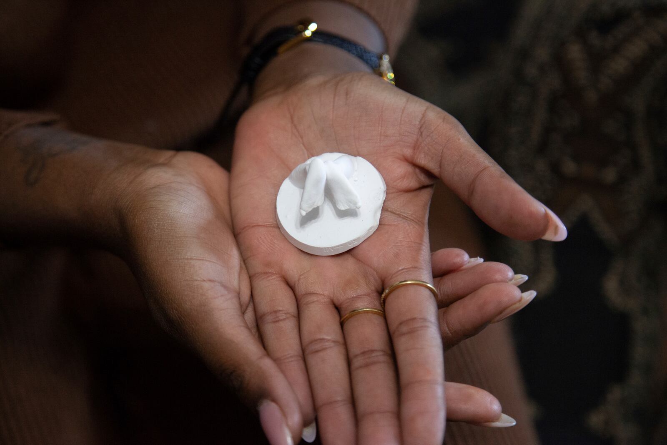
the plaster sculpture near (330,203) → the point at (554,347) length ... 183 millimetres
the plaster sculpture near (330,203) camera range ... 248 millimetres
camera depth of the point at (4,120) ... 271 millimetres
